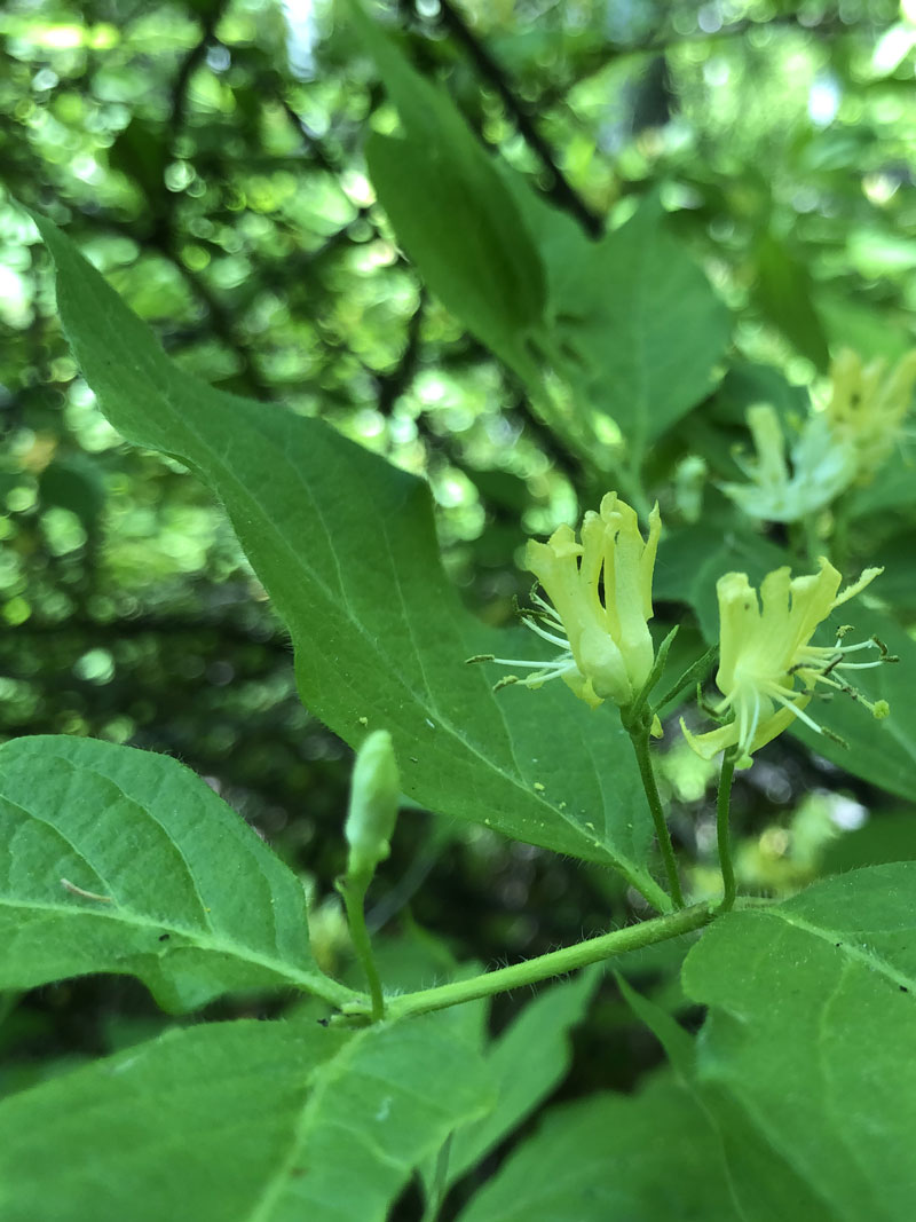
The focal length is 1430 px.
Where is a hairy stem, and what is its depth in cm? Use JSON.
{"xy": [553, 963], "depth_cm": 10.4}
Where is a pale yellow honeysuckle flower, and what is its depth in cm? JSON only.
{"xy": [593, 605], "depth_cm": 11.8}
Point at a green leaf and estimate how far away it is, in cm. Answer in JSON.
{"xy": [371, 601], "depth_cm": 12.4}
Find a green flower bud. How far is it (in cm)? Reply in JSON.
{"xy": [371, 804], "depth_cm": 9.9}
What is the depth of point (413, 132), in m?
0.161
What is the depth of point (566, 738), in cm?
12.8
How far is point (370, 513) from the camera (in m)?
0.131
